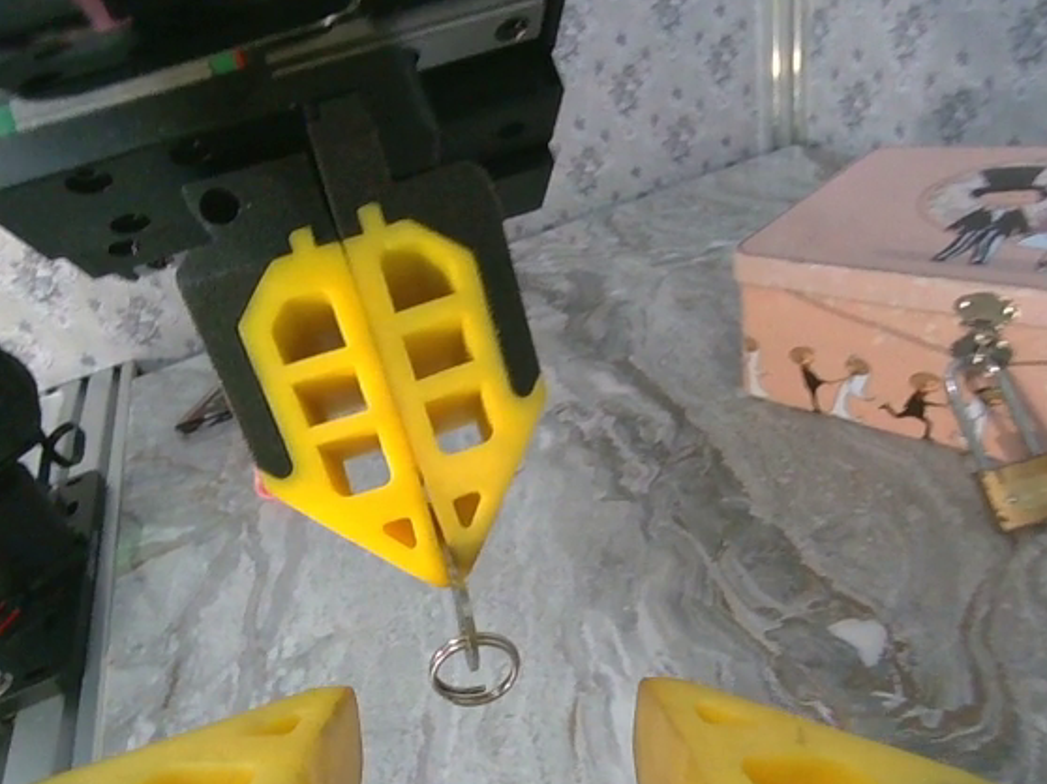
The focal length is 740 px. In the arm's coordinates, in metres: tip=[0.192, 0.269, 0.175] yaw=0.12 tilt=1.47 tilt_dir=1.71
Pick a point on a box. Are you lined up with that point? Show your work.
Box: pixel (903, 254)
Going straight down, the gripper lands: below the image
Error right in the image ≈ 0.181 m
Error up in the image ≈ 0.266 m
Image right, in the arm's axes = (cos(yaw), sin(yaw)) = (cos(0.12), sin(0.12)) = (0.993, 0.120)
Image up, in the arm's axes = (-sin(yaw), cos(yaw)) = (-0.120, 0.993)
Move = error right * image right + error up * image up = 0.181 * (0.993, 0.120) + 0.266 * (-0.120, 0.993) = (0.148, 0.286) m
Target = tip + move = (0.192, 0.269) + (0.148, 0.286) = (0.340, 0.555) m
Distance to move = sqrt(0.148^2 + 0.286^2) = 0.322 m
Lined up (within 0.02 m)? 0.322 >= 0.02, so no
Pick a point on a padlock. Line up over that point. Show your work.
Padlock: pixel (1023, 482)
Going straight down, the gripper lands: below the image
Error right in the image ≈ 0.192 m
Error up in the image ≈ 0.177 m
Image right, in the arm's axes = (cos(yaw), sin(yaw)) = (cos(0.12), sin(0.12)) = (0.993, 0.120)
Image up, in the arm's axes = (-sin(yaw), cos(yaw)) = (-0.120, 0.993)
Move = error right * image right + error up * image up = 0.192 * (0.993, 0.120) + 0.177 * (-0.120, 0.993) = (0.169, 0.199) m
Target = tip + move = (0.192, 0.269) + (0.169, 0.199) = (0.361, 0.468) m
Distance to move = sqrt(0.169^2 + 0.199^2) = 0.261 m
Lined up already (within 0.02 m)? 0.261 >= 0.02, so no
